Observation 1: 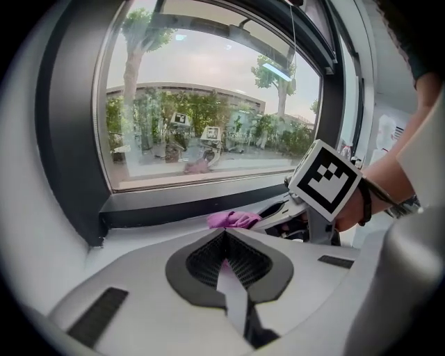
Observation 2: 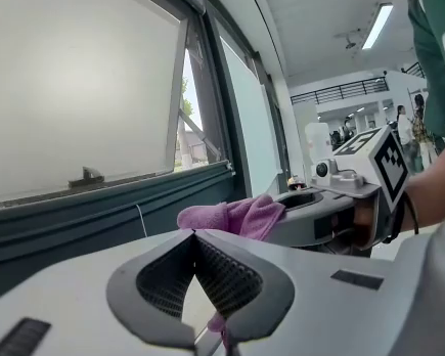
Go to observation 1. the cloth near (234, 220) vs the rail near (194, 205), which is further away The rail
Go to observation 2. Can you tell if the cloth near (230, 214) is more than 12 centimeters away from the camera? Yep
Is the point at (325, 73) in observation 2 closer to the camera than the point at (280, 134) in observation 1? Nope
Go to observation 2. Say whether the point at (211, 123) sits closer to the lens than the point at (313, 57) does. Yep
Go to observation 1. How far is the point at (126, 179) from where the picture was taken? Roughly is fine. 23 centimeters
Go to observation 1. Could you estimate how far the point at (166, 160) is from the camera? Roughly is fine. 26 centimeters
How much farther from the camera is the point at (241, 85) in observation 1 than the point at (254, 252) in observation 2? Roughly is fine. 16 centimeters
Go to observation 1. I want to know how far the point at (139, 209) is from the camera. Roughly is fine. 17 centimeters
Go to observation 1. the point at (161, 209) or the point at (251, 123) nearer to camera The point at (161, 209)
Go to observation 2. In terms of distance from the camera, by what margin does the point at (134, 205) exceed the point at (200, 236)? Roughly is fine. 12 centimeters
